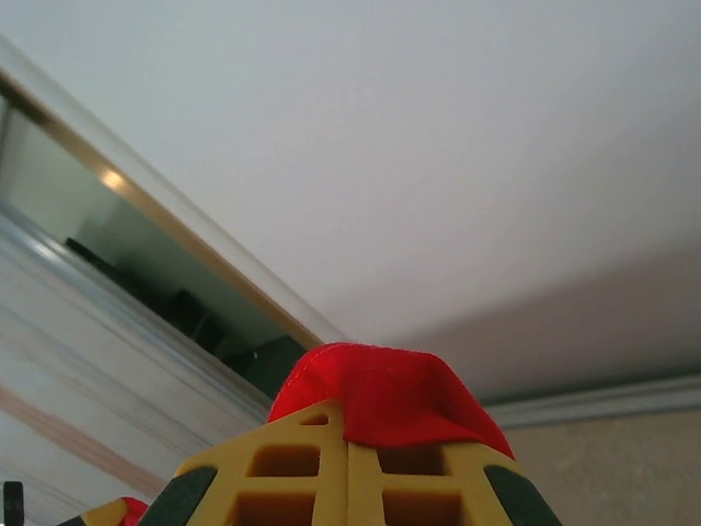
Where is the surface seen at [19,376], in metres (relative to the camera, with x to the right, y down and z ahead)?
(-0.568, 0.200, 0.738)

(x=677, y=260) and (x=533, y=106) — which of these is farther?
(x=677, y=260)

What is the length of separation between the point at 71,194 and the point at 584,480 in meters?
3.535

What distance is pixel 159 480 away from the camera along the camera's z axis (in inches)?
32.73

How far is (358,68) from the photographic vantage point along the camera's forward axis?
0.479 metres

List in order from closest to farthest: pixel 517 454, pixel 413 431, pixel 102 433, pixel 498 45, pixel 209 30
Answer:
pixel 413 431 → pixel 498 45 → pixel 209 30 → pixel 517 454 → pixel 102 433

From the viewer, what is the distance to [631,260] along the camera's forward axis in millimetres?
527

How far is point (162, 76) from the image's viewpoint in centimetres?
57.1

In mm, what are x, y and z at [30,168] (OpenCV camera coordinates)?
(-2265, -657, 3046)

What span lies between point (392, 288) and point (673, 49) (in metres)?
0.461

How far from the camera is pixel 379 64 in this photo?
1.535 ft

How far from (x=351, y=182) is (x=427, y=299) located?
0.239 m

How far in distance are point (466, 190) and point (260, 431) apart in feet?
1.661

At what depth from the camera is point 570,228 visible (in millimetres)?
527

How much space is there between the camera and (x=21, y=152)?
2.959 meters

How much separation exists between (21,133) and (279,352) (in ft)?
7.840

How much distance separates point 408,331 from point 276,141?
0.403 metres

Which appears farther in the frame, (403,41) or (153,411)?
(153,411)

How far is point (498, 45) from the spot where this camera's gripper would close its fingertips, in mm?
431

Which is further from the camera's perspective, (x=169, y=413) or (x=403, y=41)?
(x=169, y=413)

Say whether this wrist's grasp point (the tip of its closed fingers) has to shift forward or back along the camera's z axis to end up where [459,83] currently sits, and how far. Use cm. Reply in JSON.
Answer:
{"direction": "forward", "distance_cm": 36.1}

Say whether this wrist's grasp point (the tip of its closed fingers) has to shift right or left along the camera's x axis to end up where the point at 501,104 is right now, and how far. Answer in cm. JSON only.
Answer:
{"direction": "right", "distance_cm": 16.1}

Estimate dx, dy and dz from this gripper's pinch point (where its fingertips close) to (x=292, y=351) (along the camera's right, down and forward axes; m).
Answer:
(-0.443, 0.697, 3.384)

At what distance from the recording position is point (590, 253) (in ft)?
1.773

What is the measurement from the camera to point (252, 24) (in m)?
0.484

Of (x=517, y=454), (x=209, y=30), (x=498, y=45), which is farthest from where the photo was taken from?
(x=517, y=454)

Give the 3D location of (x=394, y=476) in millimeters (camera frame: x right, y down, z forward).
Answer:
(7, 31, 62)
